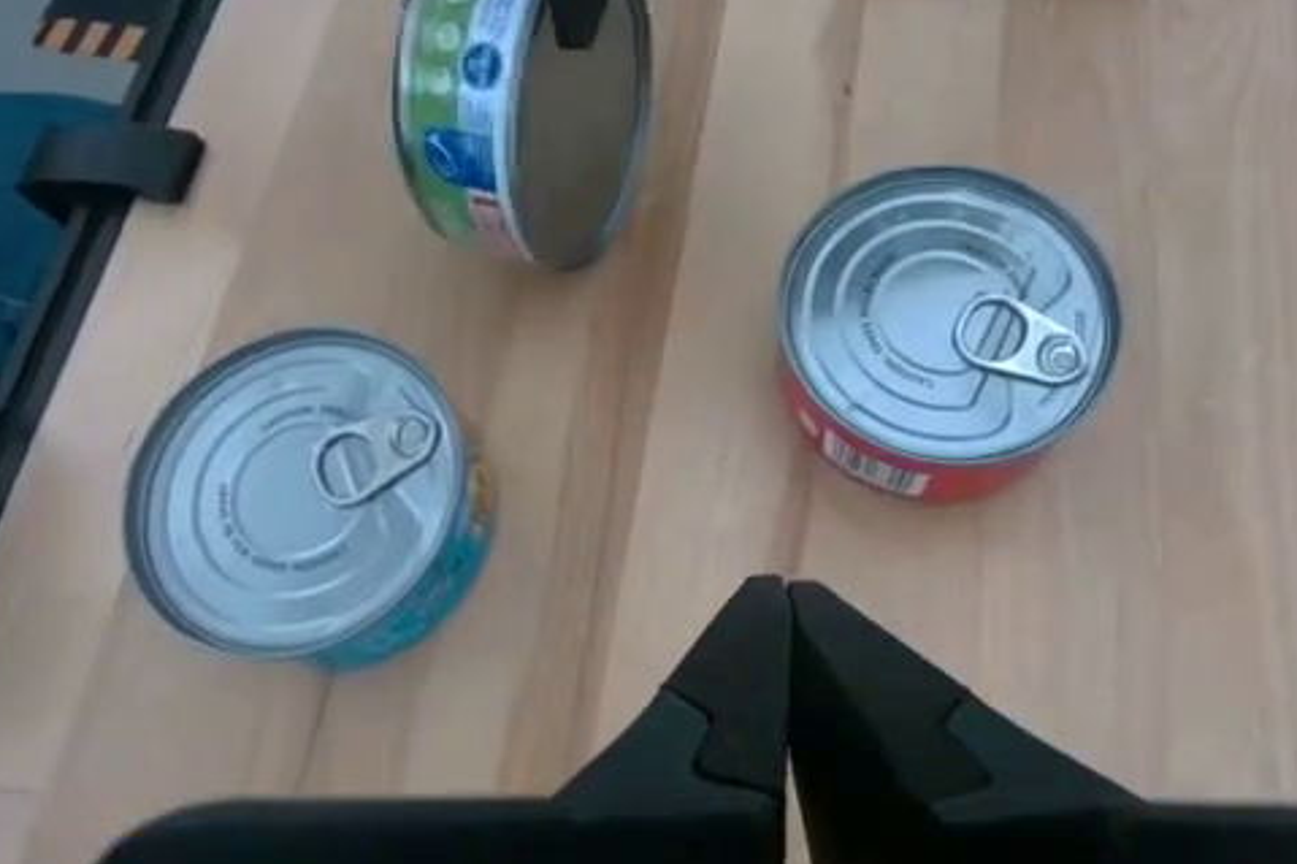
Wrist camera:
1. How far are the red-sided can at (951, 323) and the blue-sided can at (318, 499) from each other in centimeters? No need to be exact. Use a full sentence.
The direct distance between the red-sided can at (951, 323) and the blue-sided can at (318, 499) works out to 16 cm.
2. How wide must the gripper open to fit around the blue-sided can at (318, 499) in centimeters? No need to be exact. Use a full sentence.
From the image, the width of the blue-sided can at (318, 499) is estimated at 9 cm.
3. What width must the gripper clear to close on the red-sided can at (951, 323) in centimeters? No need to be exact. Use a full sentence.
The width across the red-sided can at (951, 323) works out to 8 cm.
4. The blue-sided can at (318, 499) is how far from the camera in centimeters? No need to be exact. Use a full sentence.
Seen from the camera, the blue-sided can at (318, 499) lies at a depth of 22 cm.
